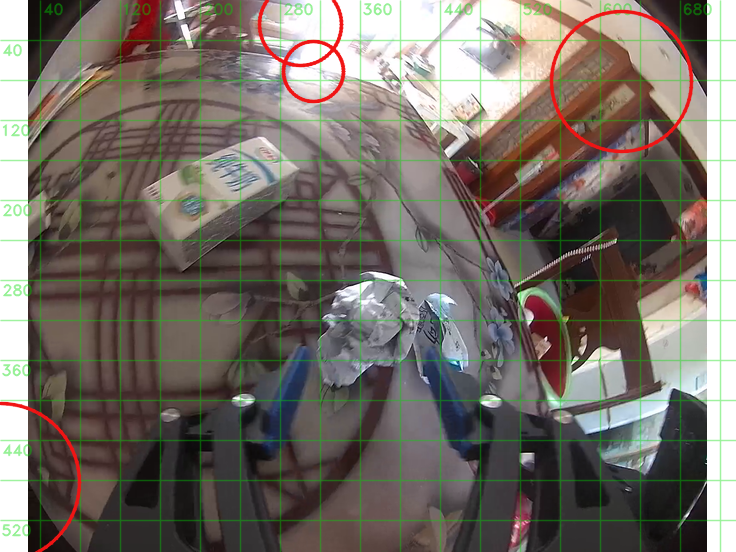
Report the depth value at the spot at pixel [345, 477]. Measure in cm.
14.1

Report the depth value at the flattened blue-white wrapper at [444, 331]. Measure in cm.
17.9

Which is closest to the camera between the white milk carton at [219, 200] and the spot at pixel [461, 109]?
white milk carton at [219, 200]

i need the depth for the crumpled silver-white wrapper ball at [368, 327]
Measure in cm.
13.3

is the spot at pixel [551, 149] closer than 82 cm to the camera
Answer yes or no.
No.

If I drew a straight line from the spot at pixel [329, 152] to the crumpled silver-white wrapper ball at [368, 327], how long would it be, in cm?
22.7

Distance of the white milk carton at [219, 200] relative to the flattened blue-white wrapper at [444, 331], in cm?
17.5

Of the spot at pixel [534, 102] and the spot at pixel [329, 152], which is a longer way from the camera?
spot at pixel [534, 102]

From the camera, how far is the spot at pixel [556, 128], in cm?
147.3

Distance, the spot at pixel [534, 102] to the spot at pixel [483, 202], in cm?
117.1

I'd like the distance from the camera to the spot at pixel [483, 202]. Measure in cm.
205.8

